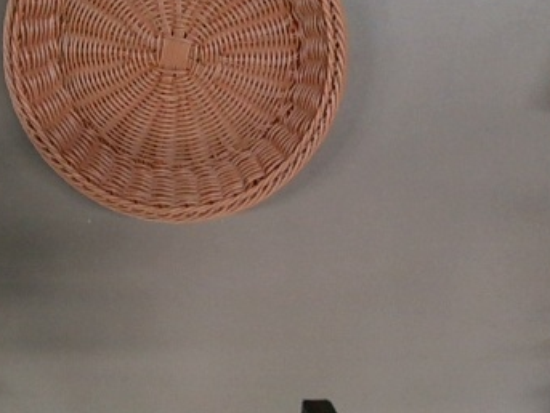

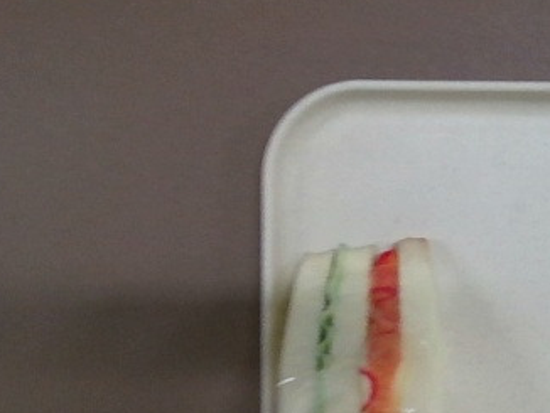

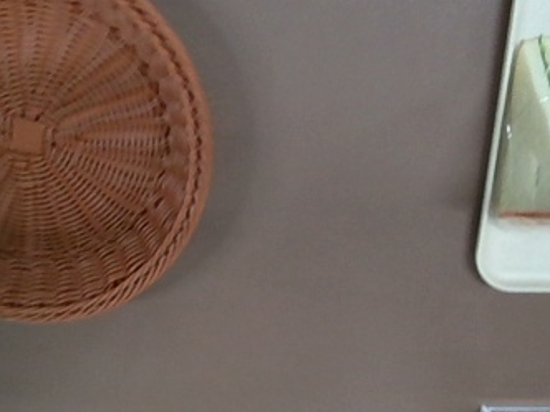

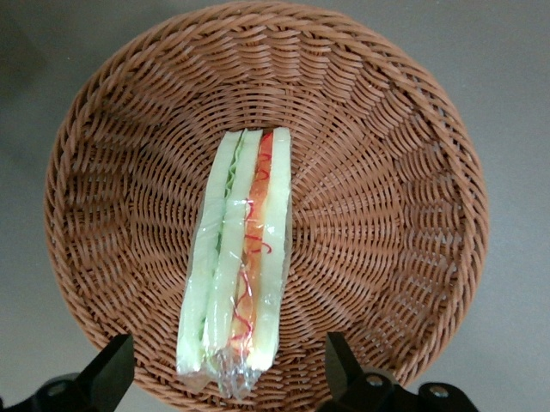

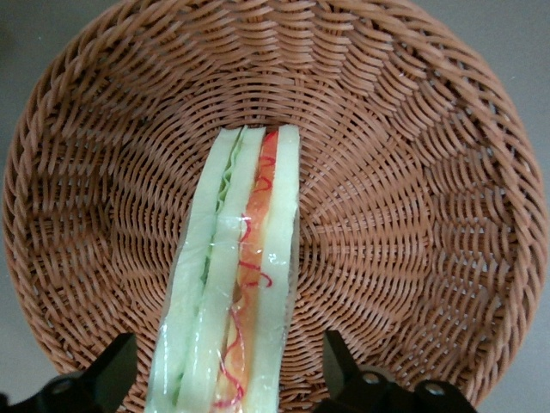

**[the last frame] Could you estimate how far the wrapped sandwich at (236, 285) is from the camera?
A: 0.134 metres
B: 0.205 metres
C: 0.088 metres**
A

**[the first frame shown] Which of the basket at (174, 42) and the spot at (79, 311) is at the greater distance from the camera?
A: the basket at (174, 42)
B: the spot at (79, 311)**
B

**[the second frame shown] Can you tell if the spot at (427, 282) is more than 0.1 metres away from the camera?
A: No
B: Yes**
B

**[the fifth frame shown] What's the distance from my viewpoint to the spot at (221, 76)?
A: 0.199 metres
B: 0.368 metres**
A

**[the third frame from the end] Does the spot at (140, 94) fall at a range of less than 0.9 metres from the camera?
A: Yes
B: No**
A

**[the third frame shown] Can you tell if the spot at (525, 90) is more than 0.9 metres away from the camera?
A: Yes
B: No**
B

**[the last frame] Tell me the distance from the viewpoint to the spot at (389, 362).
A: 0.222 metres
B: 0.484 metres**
A

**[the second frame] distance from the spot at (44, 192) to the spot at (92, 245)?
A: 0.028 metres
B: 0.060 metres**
A

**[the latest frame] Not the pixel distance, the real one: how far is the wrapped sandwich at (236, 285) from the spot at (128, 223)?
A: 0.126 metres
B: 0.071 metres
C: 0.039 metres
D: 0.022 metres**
A

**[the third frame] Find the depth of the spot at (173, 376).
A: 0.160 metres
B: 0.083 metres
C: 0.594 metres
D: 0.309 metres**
C

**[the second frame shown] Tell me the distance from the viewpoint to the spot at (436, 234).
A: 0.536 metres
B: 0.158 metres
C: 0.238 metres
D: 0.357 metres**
C

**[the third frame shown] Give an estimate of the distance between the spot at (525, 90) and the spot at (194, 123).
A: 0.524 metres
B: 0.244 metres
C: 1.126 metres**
B

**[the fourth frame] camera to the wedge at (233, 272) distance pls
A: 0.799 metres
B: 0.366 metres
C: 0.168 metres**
C

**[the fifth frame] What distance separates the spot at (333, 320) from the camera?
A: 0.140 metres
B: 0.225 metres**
B

